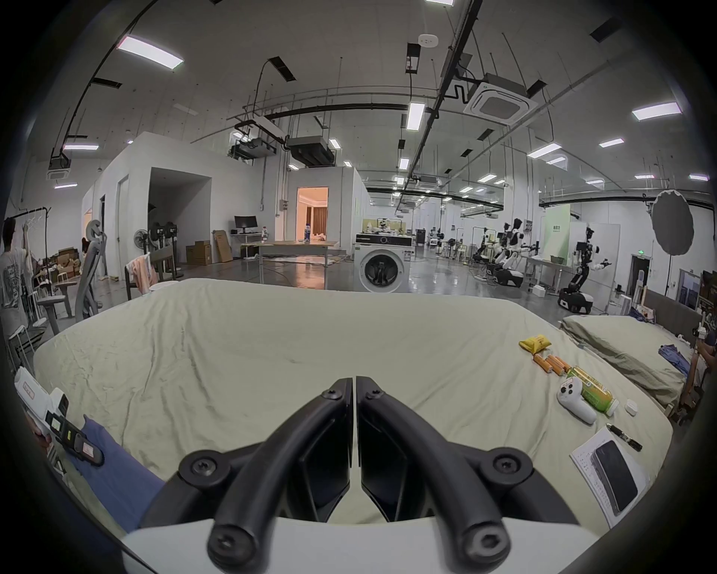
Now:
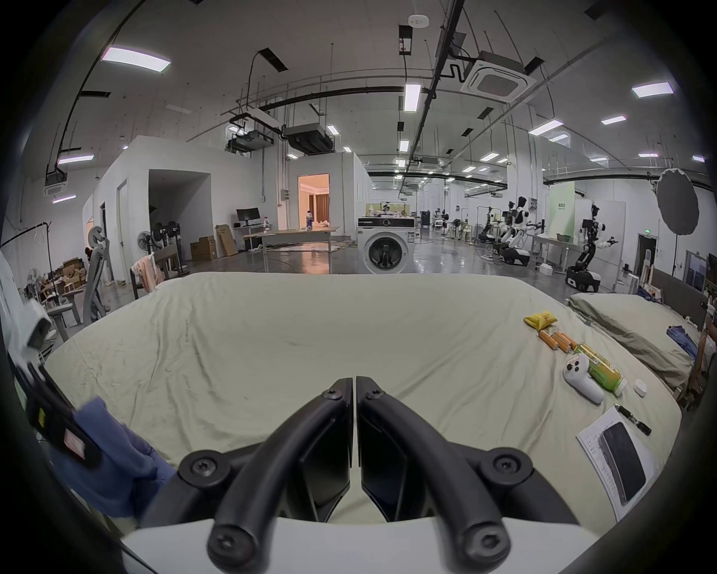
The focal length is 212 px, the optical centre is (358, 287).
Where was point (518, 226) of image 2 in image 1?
[513, 247]
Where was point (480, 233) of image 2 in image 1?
[474, 253]
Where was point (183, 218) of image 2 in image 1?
[181, 220]
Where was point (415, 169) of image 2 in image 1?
[413, 188]
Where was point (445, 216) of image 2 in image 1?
[440, 235]
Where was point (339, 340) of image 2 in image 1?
[339, 359]
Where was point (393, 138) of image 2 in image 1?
[393, 155]
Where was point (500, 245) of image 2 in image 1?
[494, 266]
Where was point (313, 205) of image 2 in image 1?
[310, 217]
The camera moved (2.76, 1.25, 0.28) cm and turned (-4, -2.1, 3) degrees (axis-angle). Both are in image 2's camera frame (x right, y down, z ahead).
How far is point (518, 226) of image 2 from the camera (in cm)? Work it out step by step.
Match in image 1: (513, 247)
Lens distortion: too large to triangulate
Depth ≈ 377.4 cm
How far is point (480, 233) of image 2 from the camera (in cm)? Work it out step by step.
Match in image 1: (474, 253)
Lens distortion: too large to triangulate
Depth ≈ 702.1 cm
